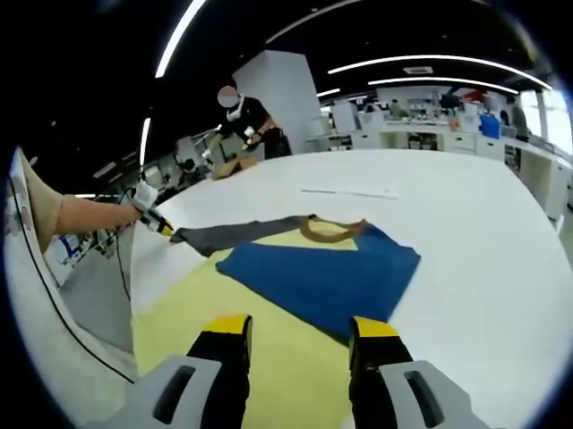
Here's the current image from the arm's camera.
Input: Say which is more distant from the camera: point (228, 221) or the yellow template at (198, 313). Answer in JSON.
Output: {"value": "point (228, 221)"}
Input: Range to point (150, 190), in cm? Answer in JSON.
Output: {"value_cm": 43}
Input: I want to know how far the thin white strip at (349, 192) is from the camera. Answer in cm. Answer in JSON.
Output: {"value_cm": 47}
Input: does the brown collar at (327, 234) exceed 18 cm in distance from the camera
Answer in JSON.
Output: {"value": true}
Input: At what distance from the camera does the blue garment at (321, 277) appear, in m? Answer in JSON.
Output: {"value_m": 0.24}
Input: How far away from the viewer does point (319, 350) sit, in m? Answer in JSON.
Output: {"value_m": 0.16}
